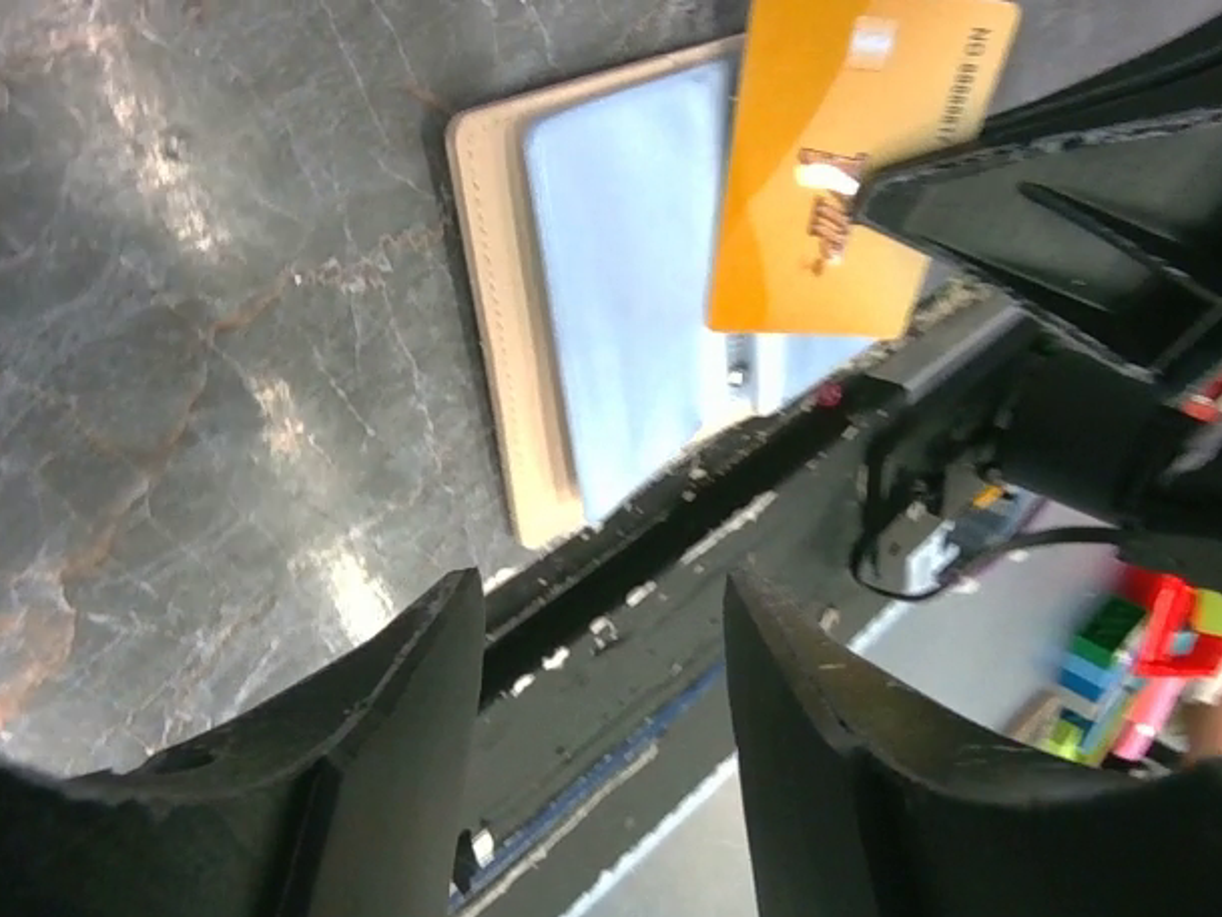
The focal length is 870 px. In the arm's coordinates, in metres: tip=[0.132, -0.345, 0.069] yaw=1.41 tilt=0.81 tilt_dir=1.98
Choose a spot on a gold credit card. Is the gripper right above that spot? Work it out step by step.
Gold credit card: pixel (867, 71)
Going straight down, the gripper lands at: (415, 470)
Error right in the image ≈ 0.096 m
Error up in the image ≈ 0.078 m
Image right, in the arm's axes = (cos(yaw), sin(yaw)) = (cos(1.41), sin(1.41)) = (0.160, 0.987)
Image up, in the arm's axes = (-sin(yaw), cos(yaw)) = (-0.987, 0.160)
Move = error right × image right + error up × image up = 0.096 × (0.160, 0.987) + 0.078 × (-0.987, 0.160) = (-0.062, 0.107) m
New position = tip + move = (0.132, -0.345) + (-0.062, 0.107) = (0.070, -0.238) m
Distance to move = √((-0.062)² + 0.107²) = 0.124 m
Lined up (within 0.02 m)? 0.124 ≥ 0.02, so no
